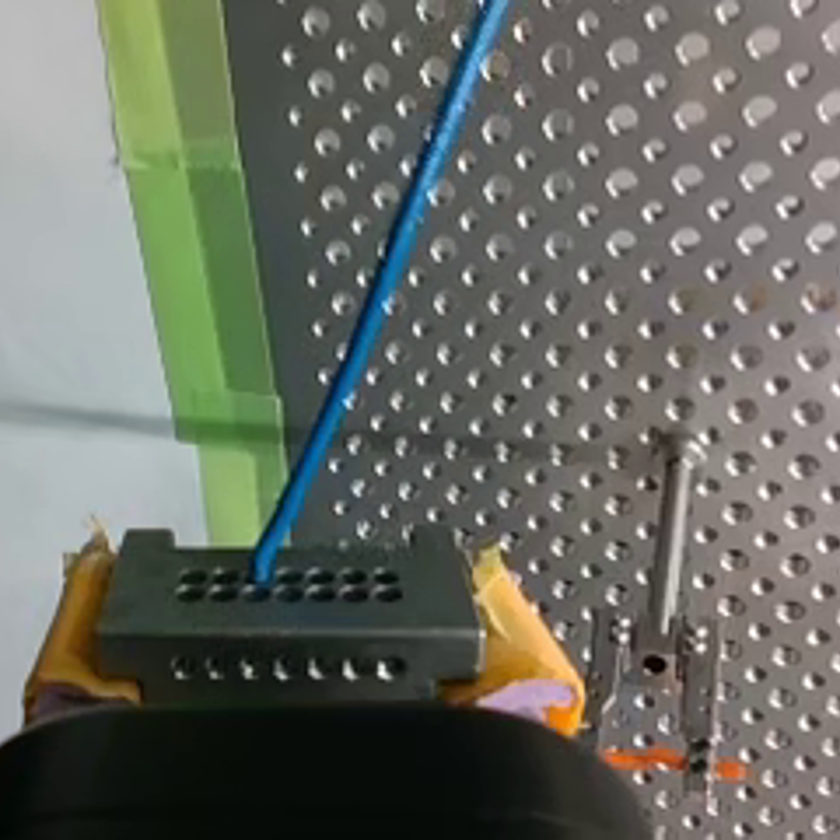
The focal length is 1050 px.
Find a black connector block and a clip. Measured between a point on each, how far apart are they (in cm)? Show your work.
Black connector block: pixel (292, 614), depth ≈ 11.4 cm
Clip: pixel (670, 579), depth ≈ 30.8 cm
Gap in the image plane ≈ 11.6 cm
Depth gap = 30.8 − 11.4 = 19.4 cm
Straight-line distance = √(gap in the image plane² + depth gap²) = √(11.6² + 19.4²) = 22.6 cm
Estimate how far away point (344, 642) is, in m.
0.11
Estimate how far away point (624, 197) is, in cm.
34.7
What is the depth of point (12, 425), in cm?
49.6
